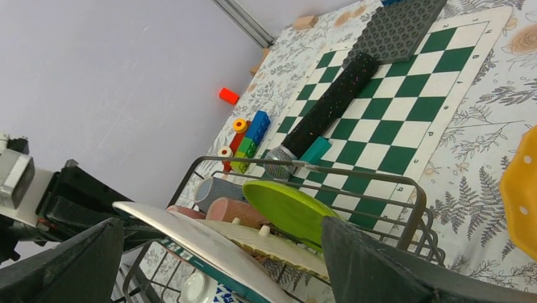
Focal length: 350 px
Prompt: Sweeping your eyes across from the right edge, would the dish rack seen at (415, 224) be seen before or after the midpoint?
Response: before

Prompt: If you faced the camera, which of your ears, left or right, would be farther from the yellow-orange plate seen at (532, 177)?
Response: right

Prompt: If the camera pans left, does the dish rack seen at (415, 224) leave the frame earlier or later than whatever is at the centre right now?
Response: earlier

